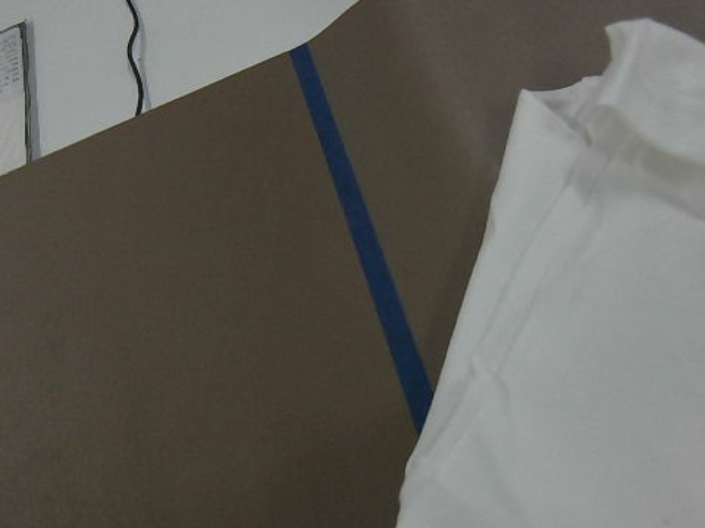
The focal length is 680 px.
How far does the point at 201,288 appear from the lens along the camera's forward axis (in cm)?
29.5

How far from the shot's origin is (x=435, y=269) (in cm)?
26.9

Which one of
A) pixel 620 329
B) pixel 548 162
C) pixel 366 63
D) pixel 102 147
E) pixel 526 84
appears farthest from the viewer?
pixel 102 147

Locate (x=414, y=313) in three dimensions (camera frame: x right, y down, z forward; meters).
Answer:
(0.024, 0.019, 0.262)

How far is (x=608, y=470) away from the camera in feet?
0.680

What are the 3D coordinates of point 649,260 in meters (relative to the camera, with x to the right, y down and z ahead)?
(0.102, -0.001, 0.237)

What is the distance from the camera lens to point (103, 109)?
531 millimetres

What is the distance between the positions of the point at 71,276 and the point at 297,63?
15.1 centimetres

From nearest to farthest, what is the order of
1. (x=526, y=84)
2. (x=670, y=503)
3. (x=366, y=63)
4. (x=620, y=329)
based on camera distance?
(x=670, y=503) < (x=620, y=329) < (x=526, y=84) < (x=366, y=63)

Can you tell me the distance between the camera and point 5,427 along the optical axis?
0.288 m

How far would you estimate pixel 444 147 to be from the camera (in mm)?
295

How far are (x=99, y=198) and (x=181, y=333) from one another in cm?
9.5

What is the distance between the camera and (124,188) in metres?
0.335

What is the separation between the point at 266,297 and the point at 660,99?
0.568ft

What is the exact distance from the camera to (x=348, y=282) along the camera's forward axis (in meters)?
0.277

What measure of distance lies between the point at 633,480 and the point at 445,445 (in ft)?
0.186

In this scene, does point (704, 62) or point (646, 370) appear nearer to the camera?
point (646, 370)

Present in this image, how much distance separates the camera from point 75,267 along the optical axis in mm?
320

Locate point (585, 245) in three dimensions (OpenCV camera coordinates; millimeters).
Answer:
(82, -6, 243)

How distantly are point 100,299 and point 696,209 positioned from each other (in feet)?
0.808

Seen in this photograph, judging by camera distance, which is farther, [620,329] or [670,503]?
[620,329]

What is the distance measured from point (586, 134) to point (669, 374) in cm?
9.7

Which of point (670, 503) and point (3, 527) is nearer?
point (670, 503)
